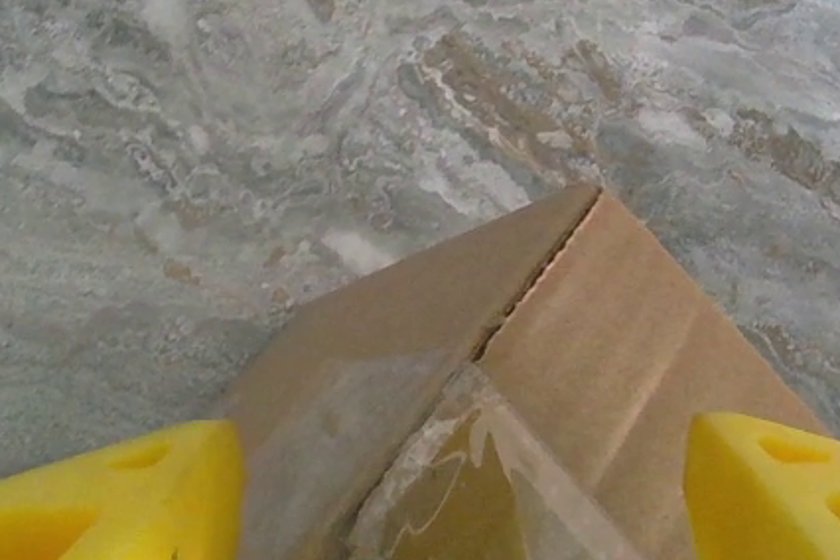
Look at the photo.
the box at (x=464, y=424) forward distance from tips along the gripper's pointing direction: 1.3 cm
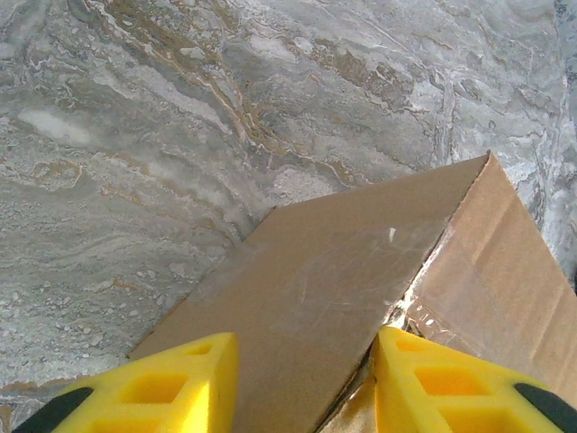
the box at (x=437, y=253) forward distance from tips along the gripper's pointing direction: 1.9 cm
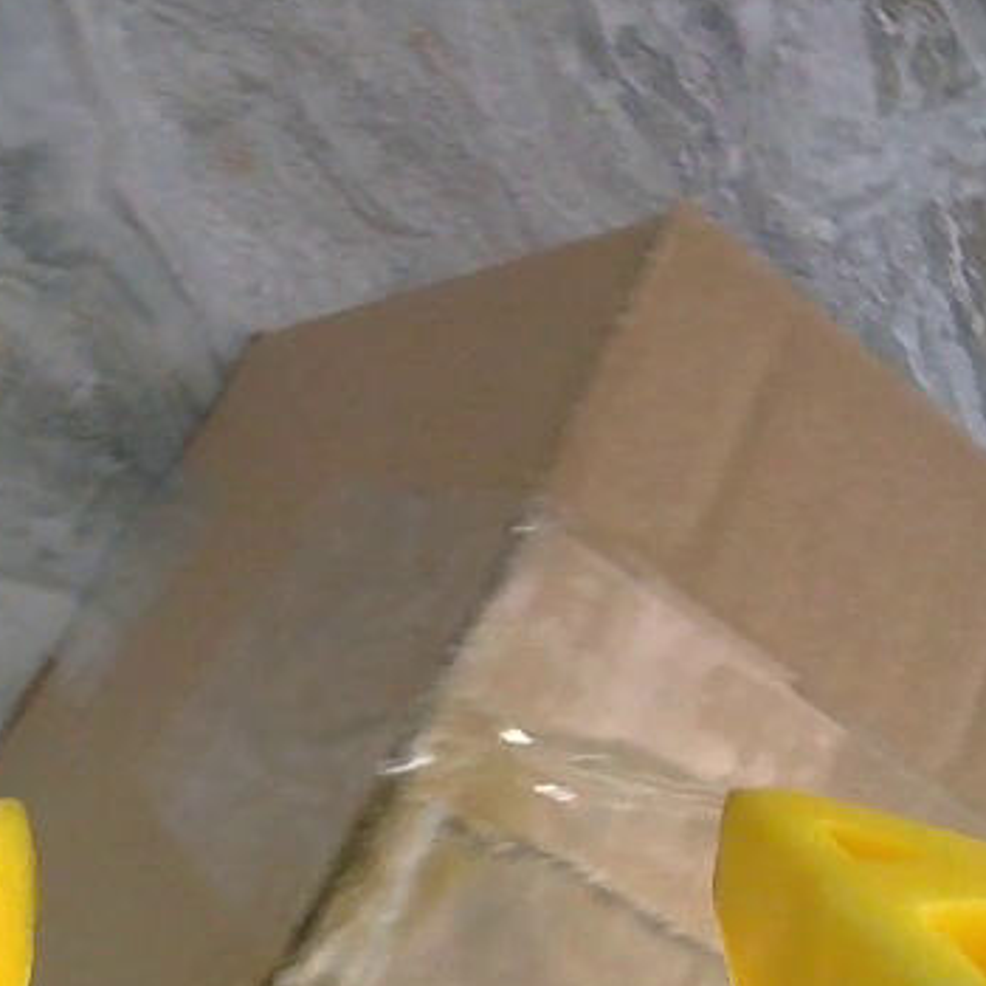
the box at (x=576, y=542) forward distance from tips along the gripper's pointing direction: 5.1 cm
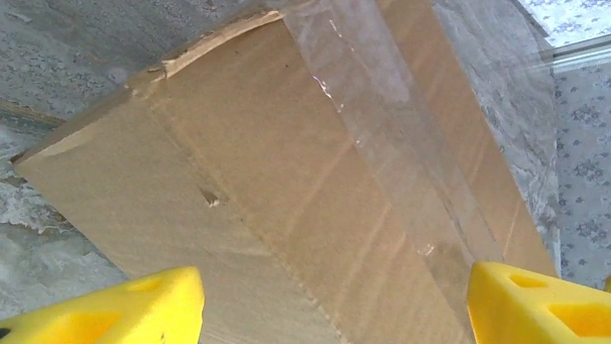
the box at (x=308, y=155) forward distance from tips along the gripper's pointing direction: 2.5 cm
